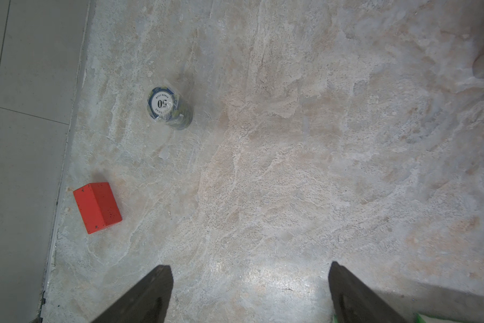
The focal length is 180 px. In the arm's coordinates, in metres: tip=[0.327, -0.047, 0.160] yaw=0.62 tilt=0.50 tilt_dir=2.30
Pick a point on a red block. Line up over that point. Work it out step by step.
Red block: pixel (97, 206)
Where the gripper would land: (257, 211)
Error right in the picture ≈ -0.206 m
Error up in the picture ≈ 0.009 m
Picture right, in the arm's axes = (cos(yaw), sin(yaw)) = (cos(0.62), sin(0.62)) = (0.814, 0.581)
Picture up, in the arm's axes = (-sin(yaw), cos(yaw)) = (-0.581, 0.814)
Move = error right * picture right + error up * picture up = -0.206 * (0.814, 0.581) + 0.009 * (-0.581, 0.814) = (-0.173, -0.112) m
New position = tip + move = (0.327, -0.047) + (-0.173, -0.112) = (0.154, -0.159) m
Distance to move = sqrt((-0.173)^2 + (-0.112)^2) = 0.206 m
Lined up already (within 0.02 m)? 0.206 >= 0.02, so no
